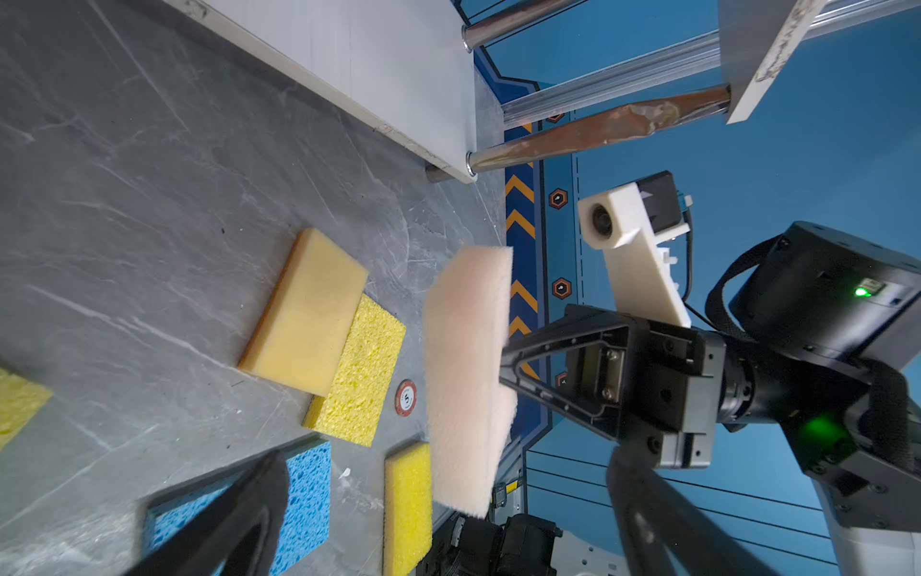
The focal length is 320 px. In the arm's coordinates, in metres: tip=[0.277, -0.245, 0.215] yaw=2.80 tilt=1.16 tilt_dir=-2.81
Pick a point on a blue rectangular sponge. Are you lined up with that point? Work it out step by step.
Blue rectangular sponge: pixel (305, 526)
Going straight down, the gripper lands at: (145, 401)
Gap right in the image ~ 0.104 m
Gap up in the image ~ -0.106 m
Image right, in the arm's axes = (cos(yaw), sin(yaw)) = (cos(2.80), sin(2.80)) = (-0.942, 0.335)
Image up, in the arm's axes = (-sin(yaw), cos(yaw)) = (-0.335, -0.942)
Move = gap right * image right + gap up * image up = 0.104 * (-0.942, 0.335) + (-0.106) * (-0.335, -0.942) = (-0.062, 0.135) m
New position = tip + move = (0.277, -0.245) + (-0.062, 0.135) = (0.215, -0.110) m
Length of the move = sqrt((-0.062)**2 + 0.135**2) = 0.149 m
Lined up (within 0.02 m)? 0.149 >= 0.02, so no
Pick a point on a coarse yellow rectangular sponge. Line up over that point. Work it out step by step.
Coarse yellow rectangular sponge: pixel (343, 414)
Going straight down, the gripper lands at: (145, 401)
Gap right in the image ~ 0.137 m
Gap up in the image ~ -0.032 m
Image right, in the arm's axes = (cos(yaw), sin(yaw)) = (cos(2.80), sin(2.80)) = (-0.942, 0.335)
Image up, in the arm's axes = (-sin(yaw), cos(yaw)) = (-0.335, -0.942)
Move = gap right * image right + gap up * image up = 0.137 * (-0.942, 0.335) + (-0.032) * (-0.335, -0.942) = (-0.118, 0.076) m
New position = tip + move = (0.277, -0.245) + (-0.118, 0.076) = (0.159, -0.169) m
Length of the move = sqrt((-0.118)**2 + 0.076**2) = 0.140 m
Lined up before the move (within 0.02 m)? 0.140 >= 0.02, so no
